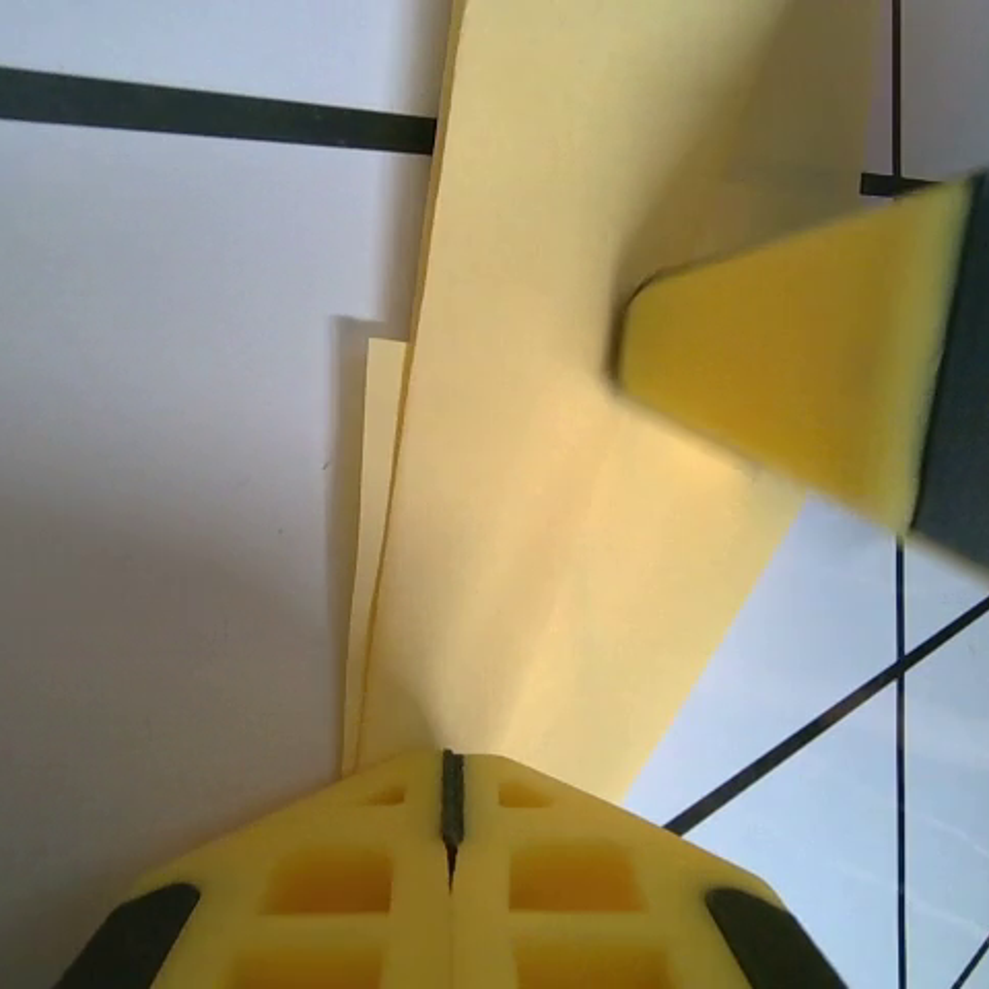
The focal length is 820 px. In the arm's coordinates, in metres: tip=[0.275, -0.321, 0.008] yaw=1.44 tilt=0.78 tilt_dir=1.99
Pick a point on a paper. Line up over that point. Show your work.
Paper: pixel (567, 516)
Going straight down, the gripper lands at: (433, 786)
Gap right in the picture ≈ 0.021 m
Gap up in the picture ≈ 0.031 m
Picture right, in the arm's axes = (cos(yaw), sin(yaw)) = (cos(1.44), sin(1.44)) = (0.130, 0.991)
Picture up, in the arm's axes = (-sin(yaw), cos(yaw)) = (-0.991, 0.130)
Move = gap right × picture right + gap up × picture up = 0.021 × (0.130, 0.991) + 0.031 × (-0.991, 0.130) = (-0.028, 0.025) m
New position = tip + move = (0.275, -0.321) + (-0.028, 0.025) = (0.247, -0.296) m
Length of the move = √((-0.028)² + 0.025²) = 0.038 m
Lined up before the move (within 0.02 m)? 0.038 ≥ 0.02, so no
